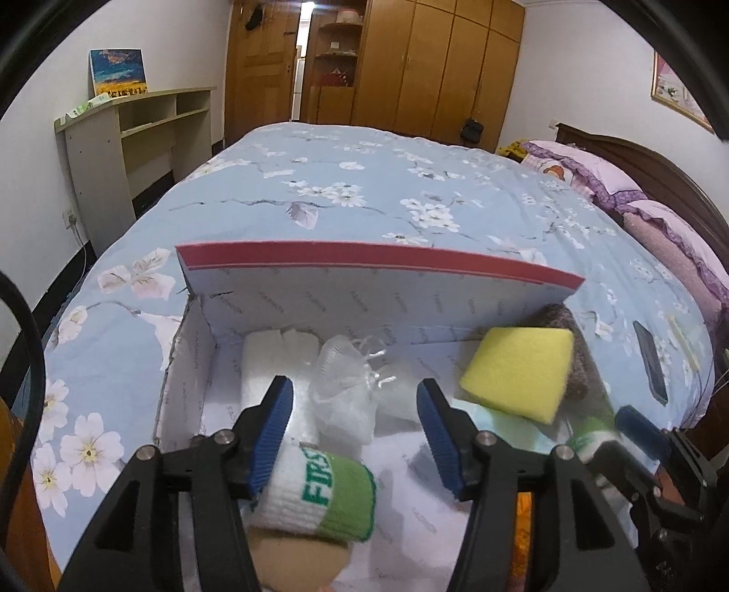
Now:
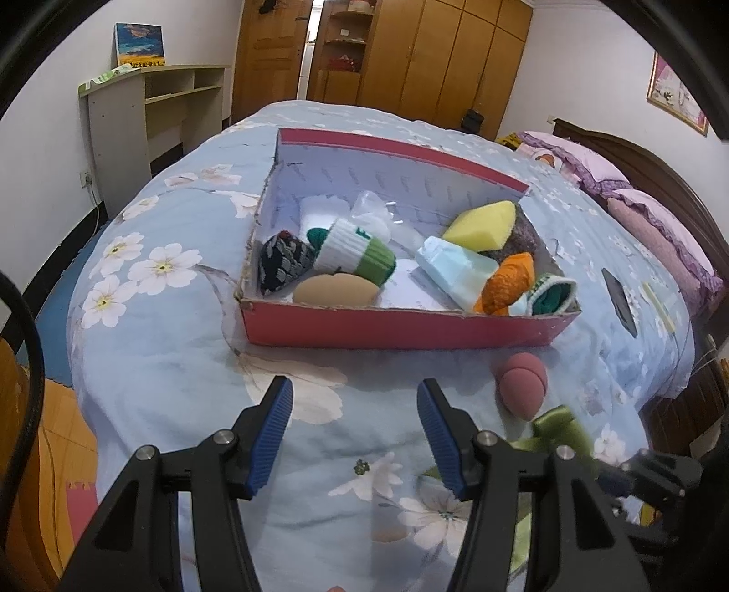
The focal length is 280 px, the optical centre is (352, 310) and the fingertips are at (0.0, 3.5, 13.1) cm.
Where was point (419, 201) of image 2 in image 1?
[425, 319]
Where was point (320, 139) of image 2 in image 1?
[250, 257]
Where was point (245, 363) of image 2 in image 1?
out of view
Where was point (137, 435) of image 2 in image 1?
out of view
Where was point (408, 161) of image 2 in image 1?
[406, 273]
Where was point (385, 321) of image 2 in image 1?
out of view
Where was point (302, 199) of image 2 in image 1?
[246, 335]
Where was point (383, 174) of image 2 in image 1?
[365, 294]
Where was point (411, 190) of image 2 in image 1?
[412, 309]
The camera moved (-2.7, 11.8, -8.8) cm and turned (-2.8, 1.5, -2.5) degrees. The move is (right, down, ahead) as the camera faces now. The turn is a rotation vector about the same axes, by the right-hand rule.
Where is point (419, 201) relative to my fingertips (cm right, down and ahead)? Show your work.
Same point in image 1: (425, 319)
Lens distortion: too large to triangulate
Depth by eye ≈ 28.1 cm
Right of the camera ≈ 7.3 cm
Down from the camera ≈ -11.9 cm
From the fingertips = (right, down, depth) - fingertips = (7.3, -11.9, 28.1) - (0.0, 3.5, 13.1) = (7.3, -15.4, 15.0) cm
If I closed now, would that point be between the fingertips? no
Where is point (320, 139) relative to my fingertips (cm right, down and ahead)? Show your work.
Same point in image 1: (250, 257)
Lens distortion: too large to triangulate
Depth by eye ≈ 21.7 cm
Right of the camera ≈ -2.8 cm
Down from the camera ≈ -15.4 cm
From the fingertips = (right, down, depth) - fingertips = (-2.8, -15.4, 21.7) - (0.0, 3.5, 13.1) = (-2.8, -18.9, 8.6) cm
If I closed now, would that point be between the fingertips? no
